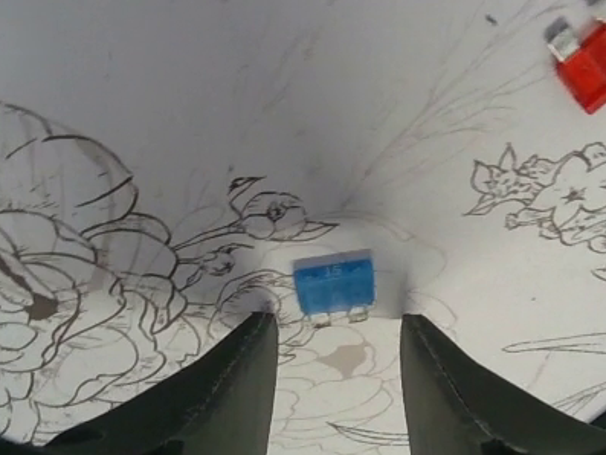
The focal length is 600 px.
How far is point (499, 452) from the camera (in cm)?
6.1
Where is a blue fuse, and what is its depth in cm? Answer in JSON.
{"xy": [335, 289], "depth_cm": 14.6}
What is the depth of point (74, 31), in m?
0.10
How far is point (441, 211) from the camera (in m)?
0.14
